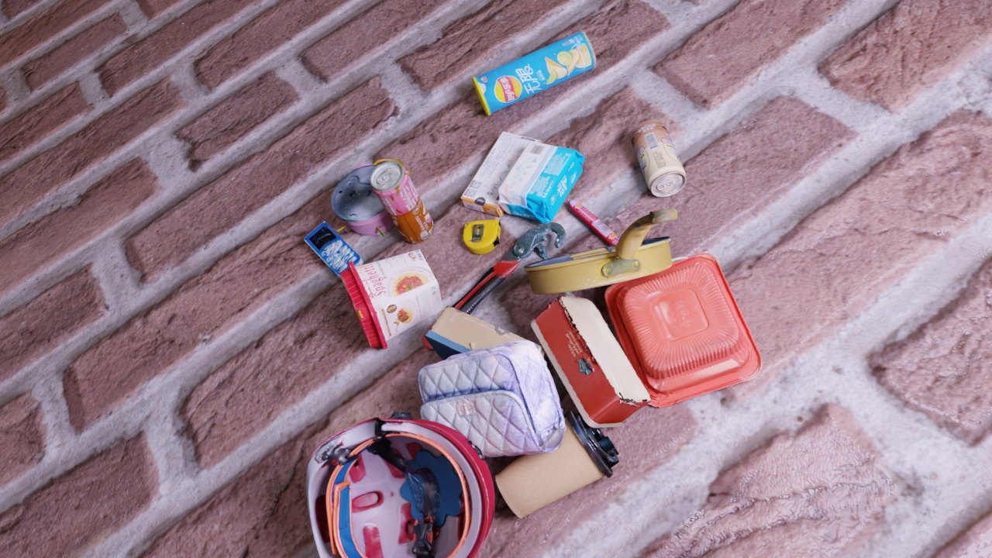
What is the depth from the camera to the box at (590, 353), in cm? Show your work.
Opposite edges: (552, 301), (625, 419)
Actual size across the line of sight ~ 17.9 cm
Size in the image = sqrt((625 - 552)**2 + (419 - 301)**2) = 139 px
Focal length ~ 710 px
Distance from the camera = focal length * actual size / size in the image = 710 * 17.9 / 139 = 91.4 cm
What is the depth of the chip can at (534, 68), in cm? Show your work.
Opposite edges: (478, 97), (592, 47)
Actual size across the line of sight ~ 22.0 cm
Size in the image = sqrt((592 - 478)**2 + (97 - 47)**2) = 124 px
Distance from the camera = focal length * actual size / size in the image = 710 * 22.0 / 124 = 126.0 cm
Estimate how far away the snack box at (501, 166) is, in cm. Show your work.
Opposite edges: (518, 135), (478, 210)
Actual size across the line of sight ~ 14.2 cm
Size in the image = sqrt((518 - 478)**2 + (210 - 135)**2) = 85 px
Distance from the camera = focal length * actual size / size in the image = 710 * 14.2 / 85 = 118.6 cm
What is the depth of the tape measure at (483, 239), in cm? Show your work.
Opposite edges: (462, 236), (500, 236)
Actual size across the line of sight ~ 6.0 cm
Size in the image = 500 - 462 = 38 px
Distance from the camera = focal length * actual size / size in the image = 710 * 6.0 / 38 = 112.1 cm
